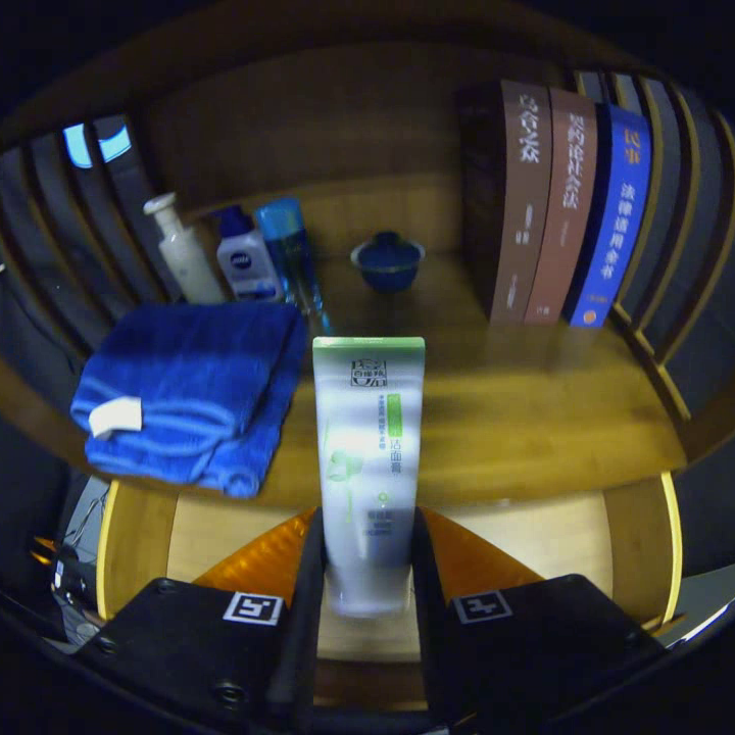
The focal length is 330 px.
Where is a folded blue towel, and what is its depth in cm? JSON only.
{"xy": [189, 393], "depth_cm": 18.2}
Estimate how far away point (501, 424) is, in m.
0.210
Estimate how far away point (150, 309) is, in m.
0.251
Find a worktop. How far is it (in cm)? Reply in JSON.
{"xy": [527, 419], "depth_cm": 20.9}
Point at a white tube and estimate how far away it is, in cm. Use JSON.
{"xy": [368, 449], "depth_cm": 10.9}
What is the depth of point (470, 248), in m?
0.306
